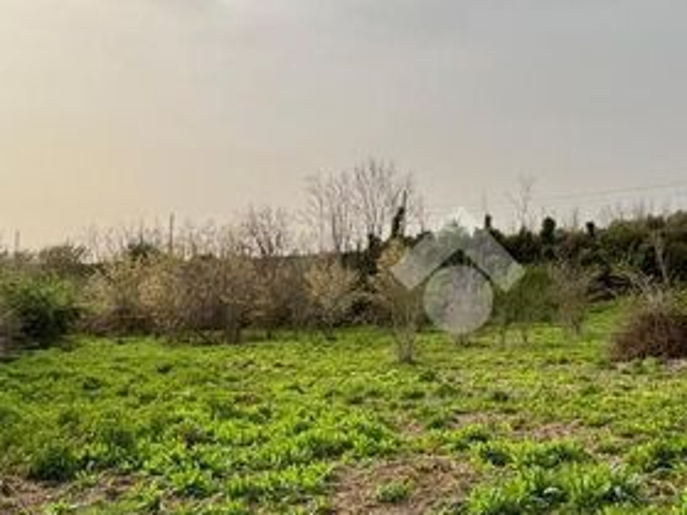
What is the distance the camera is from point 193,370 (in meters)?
12.6

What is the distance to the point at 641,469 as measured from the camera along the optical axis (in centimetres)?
529

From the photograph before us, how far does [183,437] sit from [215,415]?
1.05m

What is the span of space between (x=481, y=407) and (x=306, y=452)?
2749 mm

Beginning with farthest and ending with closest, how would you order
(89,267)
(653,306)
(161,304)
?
(89,267)
(161,304)
(653,306)

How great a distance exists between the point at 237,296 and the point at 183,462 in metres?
15.5

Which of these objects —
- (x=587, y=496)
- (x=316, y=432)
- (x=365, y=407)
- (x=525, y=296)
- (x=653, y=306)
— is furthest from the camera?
(x=525, y=296)

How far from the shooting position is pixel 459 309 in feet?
62.6

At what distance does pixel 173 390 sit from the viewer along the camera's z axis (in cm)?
1044

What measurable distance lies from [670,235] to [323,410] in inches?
1013

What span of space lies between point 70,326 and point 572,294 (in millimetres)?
13421

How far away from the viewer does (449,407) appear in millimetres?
8411

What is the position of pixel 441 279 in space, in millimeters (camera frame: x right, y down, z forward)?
(2723, 640, 19305)

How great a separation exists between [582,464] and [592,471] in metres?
0.49

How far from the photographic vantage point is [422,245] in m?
24.3

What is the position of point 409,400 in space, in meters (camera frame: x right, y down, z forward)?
(0.89, 1.85, 9.20)

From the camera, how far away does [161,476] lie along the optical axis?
5.99 m

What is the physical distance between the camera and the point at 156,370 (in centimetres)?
1281

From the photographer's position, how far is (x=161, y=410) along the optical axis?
8646 millimetres

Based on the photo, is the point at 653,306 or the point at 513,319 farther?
the point at 513,319

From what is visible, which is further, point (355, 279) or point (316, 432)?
point (355, 279)

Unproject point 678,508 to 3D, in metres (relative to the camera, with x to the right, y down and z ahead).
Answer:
(2.12, 1.60, 4.27)

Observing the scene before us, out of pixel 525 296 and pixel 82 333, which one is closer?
pixel 525 296
